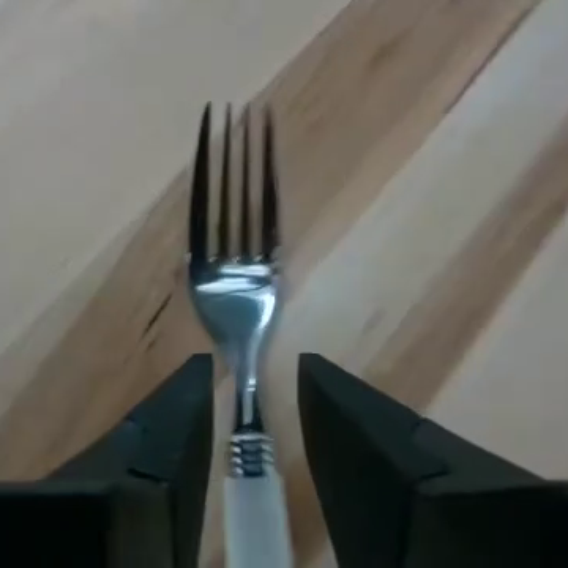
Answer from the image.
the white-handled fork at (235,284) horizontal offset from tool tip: Left 0.005 m
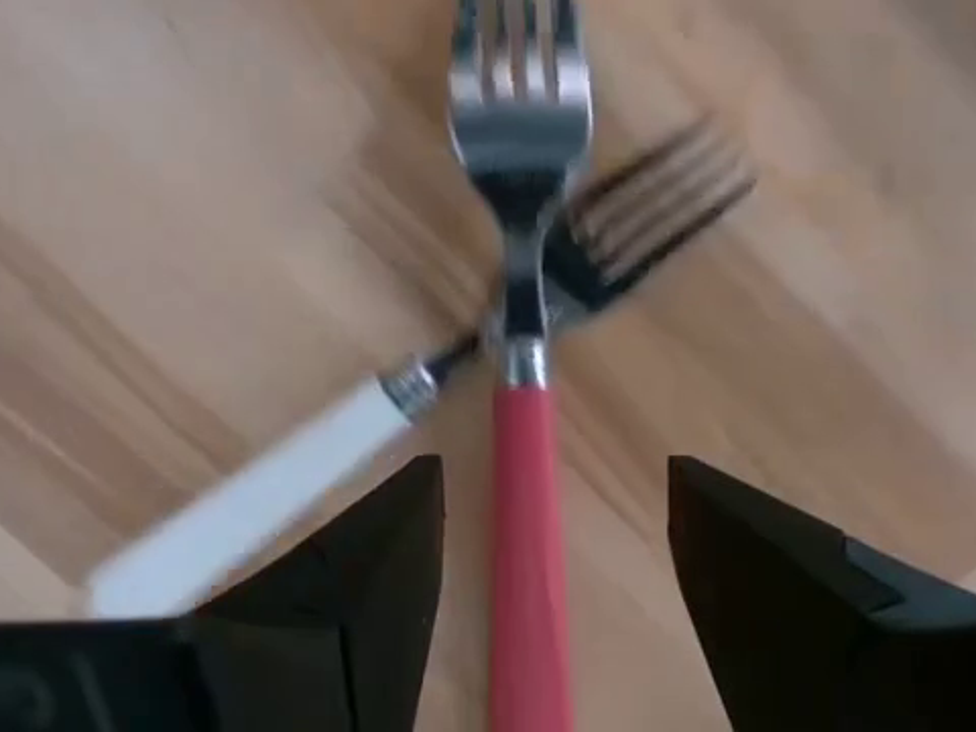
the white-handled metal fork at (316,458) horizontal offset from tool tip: Left 0.051 m
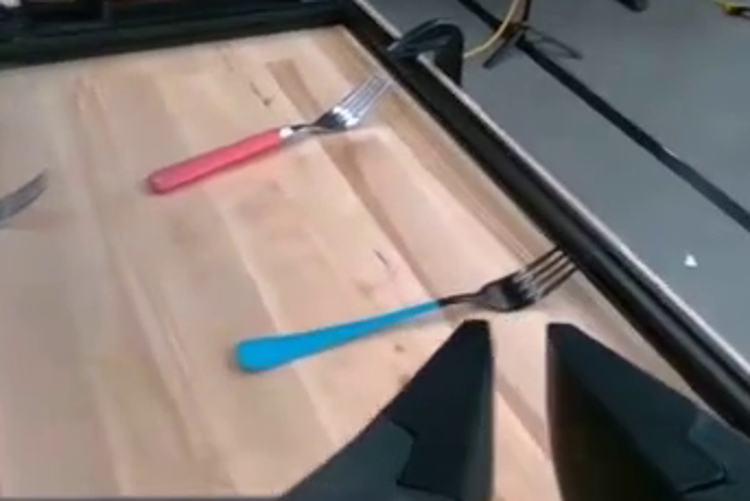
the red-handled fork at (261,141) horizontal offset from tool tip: Left 0.152 m
